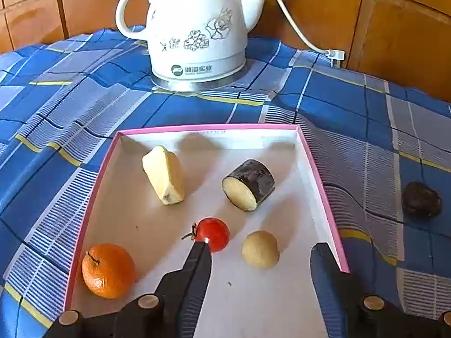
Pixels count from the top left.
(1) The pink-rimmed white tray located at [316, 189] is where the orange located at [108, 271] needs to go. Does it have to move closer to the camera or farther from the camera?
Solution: farther
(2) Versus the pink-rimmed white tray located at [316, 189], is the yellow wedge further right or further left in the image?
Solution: left
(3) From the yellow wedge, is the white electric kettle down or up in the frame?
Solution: up
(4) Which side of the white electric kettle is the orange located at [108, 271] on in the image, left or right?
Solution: left
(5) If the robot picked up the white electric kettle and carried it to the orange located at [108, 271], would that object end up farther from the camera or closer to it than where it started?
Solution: closer
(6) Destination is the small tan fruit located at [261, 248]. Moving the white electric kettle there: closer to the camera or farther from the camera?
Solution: closer
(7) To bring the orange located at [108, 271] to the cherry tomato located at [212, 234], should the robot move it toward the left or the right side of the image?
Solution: right
